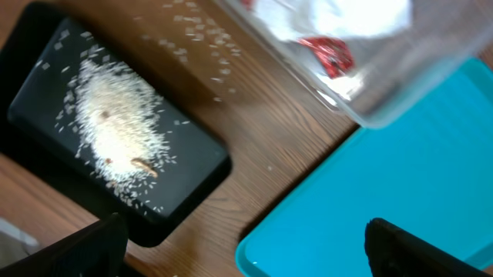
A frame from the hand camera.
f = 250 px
- Please say if the teal tray at pixel (x=406, y=175) is on the left or right of the tool.
= right
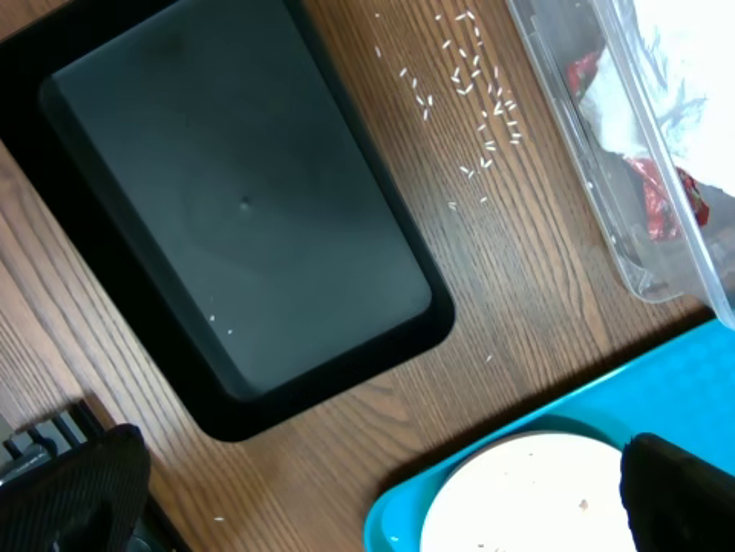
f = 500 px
- Please say if the black tray at pixel (x=261, y=262) is on the left or right of the tool.
= left
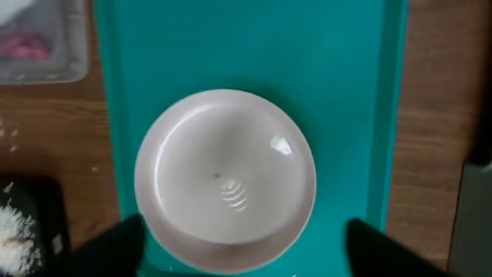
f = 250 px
- Please say if the teal tray at pixel (x=310, y=53) is on the left or right of the tool.
= right
